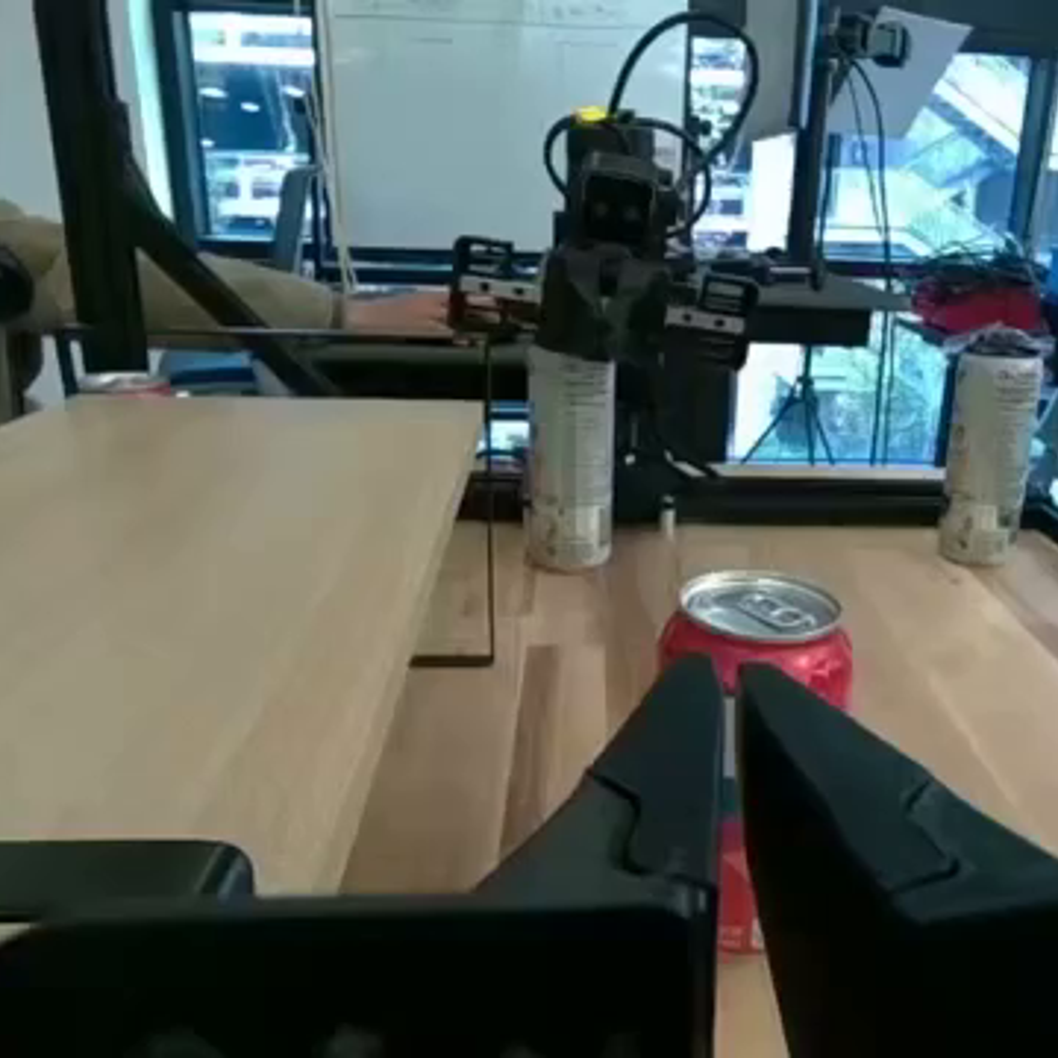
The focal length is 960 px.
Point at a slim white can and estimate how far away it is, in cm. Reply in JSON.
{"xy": [1003, 371], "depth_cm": 65.7}
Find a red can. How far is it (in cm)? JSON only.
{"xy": [753, 615], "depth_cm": 30.2}
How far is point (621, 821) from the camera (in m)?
0.067
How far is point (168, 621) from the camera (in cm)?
22.0
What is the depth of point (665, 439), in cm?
75.7
